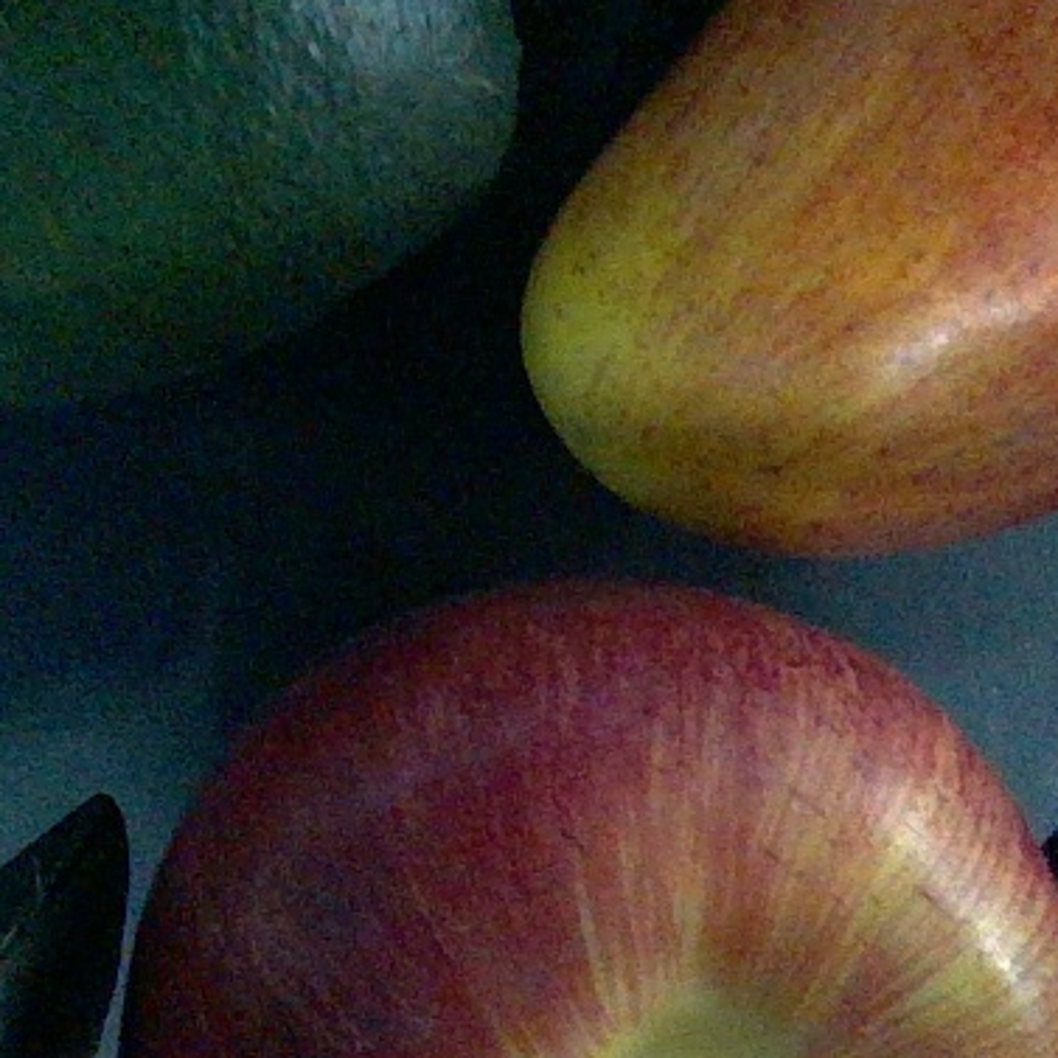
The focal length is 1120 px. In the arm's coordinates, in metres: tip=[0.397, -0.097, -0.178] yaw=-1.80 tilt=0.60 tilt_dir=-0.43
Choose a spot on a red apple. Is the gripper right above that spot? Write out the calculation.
Red apple: at (579, 865)
Going straight down, the gripper lands at: (582, 844)
Gap right in the image ≈ -0.007 m
Gap up in the image ≈ 0.004 m
Image right, in the arm's axes = (cos(yaw), sin(yaw)) = (cos(-1.80), sin(-1.80)) = (-0.227, -0.974)
Image up, in the arm's axes = (-sin(yaw), cos(yaw)) = (0.974, -0.227)
Move = gap right * image right + gap up * image up = -0.007 * (-0.227, -0.974) + 0.004 * (0.974, -0.227) = (0.005, 0.006) m
New position = tip + move = (0.397, -0.097) + (0.005, 0.006) = (0.402, -0.091) m
Distance to move = sqrt(0.005^2 + 0.006^2) = 0.008 m
Lined up (within 0.02 m)? 0.008 < 0.02, so yes
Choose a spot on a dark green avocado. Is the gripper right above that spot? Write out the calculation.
Dark green avocado: at (18, 133)
Going straight down, the gripper lands at: (582, 844)
Gap right in the image ≈ -0.046 m
Gap up in the image ≈ 0.053 m
Image right, in the arm's axes = (cos(yaw), sin(yaw)) = (cos(-1.80), sin(-1.80)) = (-0.227, -0.974)
Image up, in the arm's axes = (-sin(yaw), cos(yaw)) = (0.974, -0.227)
Move = gap right * image right + gap up * image up = -0.046 * (-0.227, -0.974) + 0.053 * (0.974, -0.227) = (0.062, 0.033) m
New position = tip + move = (0.397, -0.097) + (0.062, 0.033) = (0.459, -0.064) m
Distance to move = sqrt(0.062^2 + 0.033^2) = 0.070 m
Lined up (within 0.02 m)? 0.070 >= 0.02, so no
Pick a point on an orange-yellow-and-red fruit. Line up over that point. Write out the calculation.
Orange-yellow-and-red fruit: at (1003, 217)
Going straight down, the gripper lands at: (582, 844)
Gap right in the image ≈ 0.025 m
Gap up in the image ≈ 0.050 m
Image right, in the arm's axes = (cos(yaw), sin(yaw)) = (cos(-1.80), sin(-1.80)) = (-0.227, -0.974)
Image up, in the arm's axes = (-sin(yaw), cos(yaw)) = (0.974, -0.227)
Move = gap right * image right + gap up * image up = 0.025 * (-0.227, -0.974) + 0.050 * (0.974, -0.227) = (0.043, -0.036) m
New position = tip + move = (0.397, -0.097) + (0.043, -0.036) = (0.440, -0.133) m
Distance to move = sqrt(0.043^2 + (-0.036)^2) = 0.056 m
Lined up to begin with (within 0.02 m)? 0.056 >= 0.02, so no
